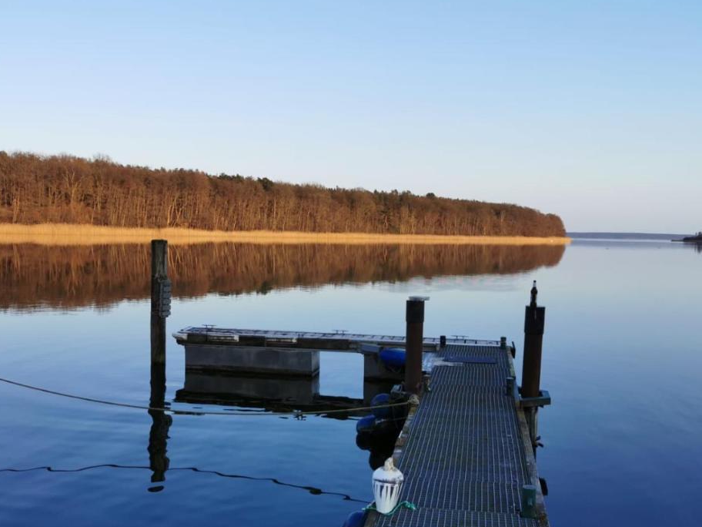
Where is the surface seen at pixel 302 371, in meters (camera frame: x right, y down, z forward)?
(-1.48, 3.29, 20.34)

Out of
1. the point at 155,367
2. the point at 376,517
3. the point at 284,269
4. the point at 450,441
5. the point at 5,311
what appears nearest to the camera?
the point at 376,517

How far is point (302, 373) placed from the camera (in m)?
20.3

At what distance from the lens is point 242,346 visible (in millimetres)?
20666

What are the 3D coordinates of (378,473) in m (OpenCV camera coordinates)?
(0.36, 2.75, 8.77)

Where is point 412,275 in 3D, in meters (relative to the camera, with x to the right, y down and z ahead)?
(5.37, 1.09, 59.03)

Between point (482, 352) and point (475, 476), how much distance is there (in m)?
10.2

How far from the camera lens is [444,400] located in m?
14.6

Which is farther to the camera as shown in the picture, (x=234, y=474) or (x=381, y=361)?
(x=381, y=361)

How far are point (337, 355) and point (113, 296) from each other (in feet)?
54.2

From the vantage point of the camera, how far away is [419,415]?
44.2 feet

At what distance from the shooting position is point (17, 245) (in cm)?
7257

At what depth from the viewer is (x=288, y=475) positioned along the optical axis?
41.5 feet

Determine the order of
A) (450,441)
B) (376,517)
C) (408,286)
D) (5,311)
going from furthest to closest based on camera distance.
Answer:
(408,286) → (5,311) → (450,441) → (376,517)

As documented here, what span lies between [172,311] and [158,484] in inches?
806

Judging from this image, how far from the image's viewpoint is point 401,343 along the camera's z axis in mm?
20379

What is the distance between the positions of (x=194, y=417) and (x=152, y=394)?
1.91 metres

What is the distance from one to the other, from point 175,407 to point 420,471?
9153 millimetres

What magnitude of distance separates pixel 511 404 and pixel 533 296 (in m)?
2.57

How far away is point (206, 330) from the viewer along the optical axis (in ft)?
69.1

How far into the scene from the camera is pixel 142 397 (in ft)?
58.3

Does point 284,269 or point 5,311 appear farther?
point 284,269

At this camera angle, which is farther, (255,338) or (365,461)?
(255,338)
